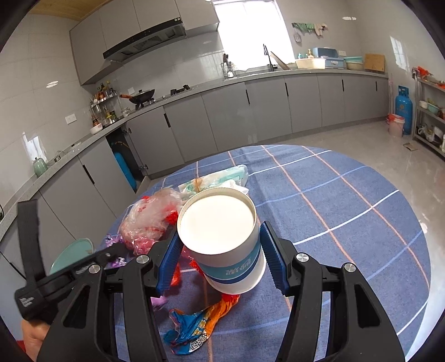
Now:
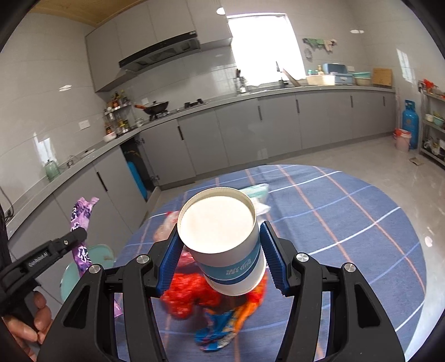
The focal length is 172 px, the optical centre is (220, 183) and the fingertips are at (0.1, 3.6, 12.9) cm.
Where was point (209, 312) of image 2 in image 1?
[177, 312]
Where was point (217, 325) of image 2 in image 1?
[185, 326]
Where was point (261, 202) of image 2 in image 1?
[240, 185]
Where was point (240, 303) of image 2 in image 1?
[213, 302]
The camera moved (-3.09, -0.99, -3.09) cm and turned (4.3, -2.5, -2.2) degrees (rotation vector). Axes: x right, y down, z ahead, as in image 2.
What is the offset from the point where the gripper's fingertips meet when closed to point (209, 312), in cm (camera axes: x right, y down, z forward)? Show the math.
Same point in image 1: (177, 312)
Lens distortion: too large to triangulate
Depth: about 15.9 cm
Right of the camera: about -1.2 cm
Down from the camera: about 15.1 cm
Offset = (right, down, depth) - fingertips = (-1.2, 15.1, 15.9) - (0.1, 3.6, 12.9) = (-1.3, 11.5, 3.0) cm
Is that point where the fingertips would close? no
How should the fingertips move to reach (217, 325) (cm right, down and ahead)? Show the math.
Same point in image 1: (185, 326)
Lens distortion: too large to triangulate
Depth: about 14.2 cm
Right of the camera: about -0.3 cm
Down from the camera: about 15.7 cm
Offset = (right, down, depth) - fingertips = (-0.3, 15.7, 14.2) - (0.1, 3.6, 12.9) = (-0.4, 12.1, 1.3) cm
Is that point where the fingertips would close? no
